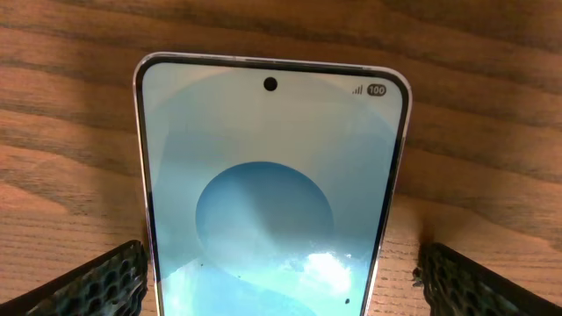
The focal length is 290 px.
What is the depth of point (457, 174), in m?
0.085
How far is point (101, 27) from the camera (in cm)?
7.4
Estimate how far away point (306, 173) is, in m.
0.077
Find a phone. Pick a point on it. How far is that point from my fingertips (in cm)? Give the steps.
Where the fingertips would meet: pixel (280, 259), depth ~ 9.5 cm
Phone: pixel (272, 134), depth ~ 7.5 cm
Forward = object depth - fingertip depth = 7.5 - 9.5 = -2.0 cm
Right of the fingertips ~ -0.2 cm
Down from the fingertips ~ -4.0 cm
Straight-line distance = sqrt(forward**2 + right**2 + down**2) = sqrt((-2.0)**2 + (-0.2)**2 + (-4.0)**2) = 4.5 cm
